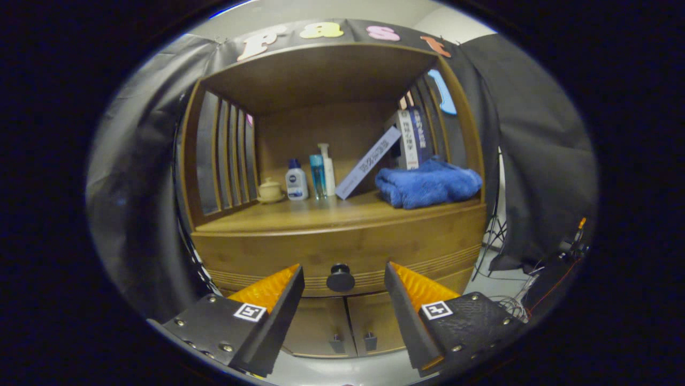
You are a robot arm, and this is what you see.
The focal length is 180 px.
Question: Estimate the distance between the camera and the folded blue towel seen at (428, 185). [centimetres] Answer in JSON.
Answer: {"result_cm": 24.3}

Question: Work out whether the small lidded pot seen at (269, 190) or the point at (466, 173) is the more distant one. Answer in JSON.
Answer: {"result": "small lidded pot seen at (269, 190)"}

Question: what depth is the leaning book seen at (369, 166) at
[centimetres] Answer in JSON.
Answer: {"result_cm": 41.2}

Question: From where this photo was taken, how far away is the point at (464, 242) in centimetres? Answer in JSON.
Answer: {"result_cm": 24.8}

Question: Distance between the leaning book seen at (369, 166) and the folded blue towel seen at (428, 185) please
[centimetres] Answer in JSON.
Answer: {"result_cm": 19.4}

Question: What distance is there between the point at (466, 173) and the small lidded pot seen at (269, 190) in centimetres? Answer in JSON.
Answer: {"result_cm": 48.0}

